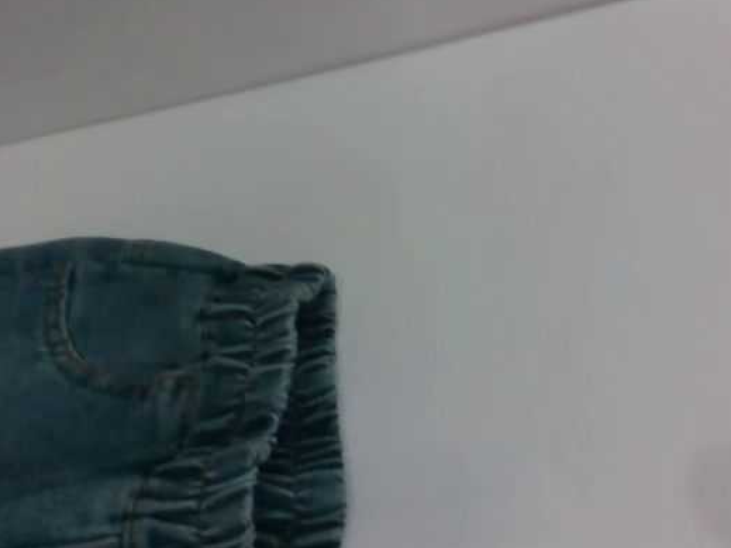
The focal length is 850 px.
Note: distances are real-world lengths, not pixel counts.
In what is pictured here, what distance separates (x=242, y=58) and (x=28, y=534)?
25.8 centimetres

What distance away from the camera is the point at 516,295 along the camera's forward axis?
1.121 feet

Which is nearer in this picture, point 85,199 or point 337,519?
point 337,519

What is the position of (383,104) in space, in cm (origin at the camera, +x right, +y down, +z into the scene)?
(0.9, -8.6, 43.0)

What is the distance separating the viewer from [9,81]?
1.450 feet

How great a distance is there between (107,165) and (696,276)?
293 mm

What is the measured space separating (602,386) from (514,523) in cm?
6.0

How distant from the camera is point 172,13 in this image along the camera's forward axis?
1.362 ft

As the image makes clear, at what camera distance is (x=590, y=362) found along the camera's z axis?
31.7 centimetres

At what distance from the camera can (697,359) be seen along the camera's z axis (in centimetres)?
30.9

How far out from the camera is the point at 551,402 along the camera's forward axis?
0.310m

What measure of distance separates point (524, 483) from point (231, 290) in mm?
137

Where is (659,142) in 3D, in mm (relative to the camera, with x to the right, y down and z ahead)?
(128, -57, 375)

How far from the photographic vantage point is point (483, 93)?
0.418 meters

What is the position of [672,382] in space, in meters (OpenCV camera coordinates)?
(0.108, 0.038, 0.306)

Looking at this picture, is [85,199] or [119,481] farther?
[85,199]

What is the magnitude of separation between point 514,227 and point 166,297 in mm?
152

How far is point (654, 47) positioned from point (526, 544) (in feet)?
0.824

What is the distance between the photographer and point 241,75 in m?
0.454

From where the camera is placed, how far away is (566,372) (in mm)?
316
